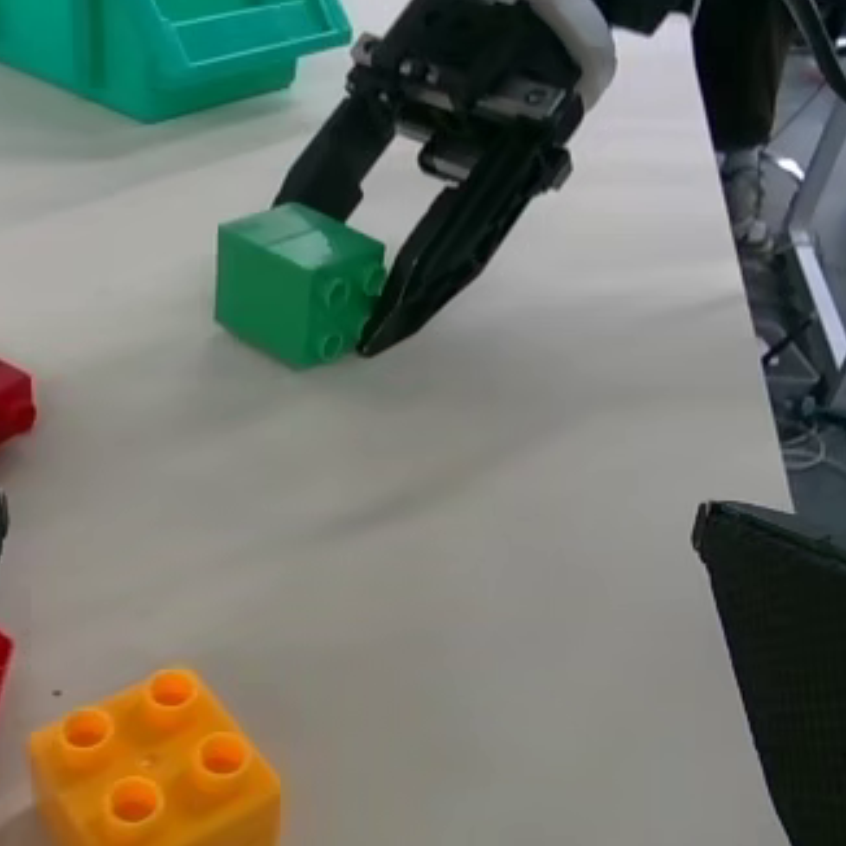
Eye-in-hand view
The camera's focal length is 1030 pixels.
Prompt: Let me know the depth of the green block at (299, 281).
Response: The green block at (299, 281) has a depth from the camera of 278 millimeters.

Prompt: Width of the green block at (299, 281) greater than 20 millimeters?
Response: Yes.

